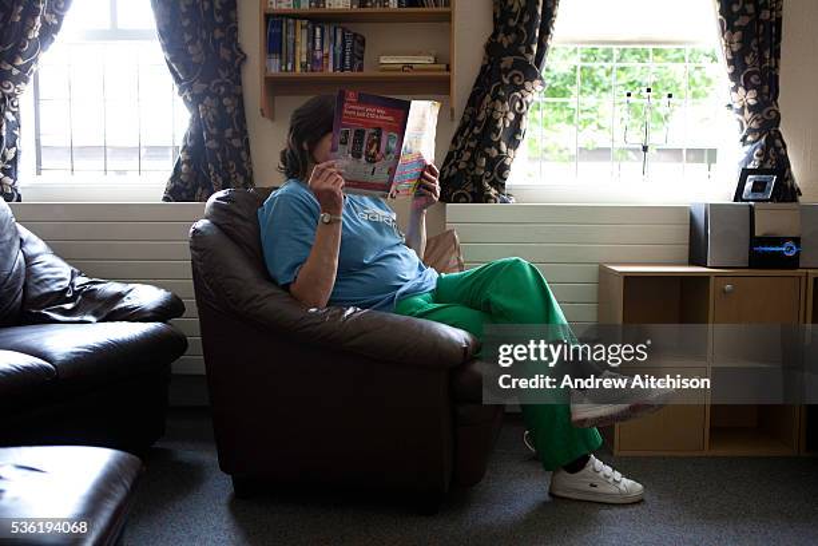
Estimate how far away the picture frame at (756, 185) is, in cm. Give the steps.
Endpoints: (737, 181), (778, 181)
Actual size: about 15.3 cm
Apparent size = 778 - 737 = 41 px
Focal length: about 800 px
Distance from the camera = focal length * actual size / apparent size = 800 * 15.3 / 41 = 298.5 cm
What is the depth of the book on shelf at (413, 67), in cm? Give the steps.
Endpoints: (378, 67), (449, 67)
Actual size: about 27.7 cm
Apparent size = 449 - 378 = 71 px
Distance from the camera = focal length * actual size / apparent size = 800 * 27.7 / 71 = 312.1 cm
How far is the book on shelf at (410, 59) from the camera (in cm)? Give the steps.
Endpoints: (378, 59), (435, 59)
Actual size: about 22.4 cm
Apparent size = 435 - 378 = 57 px
Distance from the camera = focal length * actual size / apparent size = 800 * 22.4 / 57 = 314.4 cm
